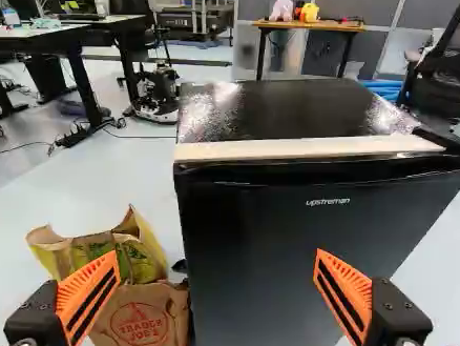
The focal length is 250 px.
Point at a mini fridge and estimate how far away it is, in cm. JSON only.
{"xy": [291, 168], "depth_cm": 35.1}
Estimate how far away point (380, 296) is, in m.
0.122
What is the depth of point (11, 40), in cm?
128.6
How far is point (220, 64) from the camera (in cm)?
388.0
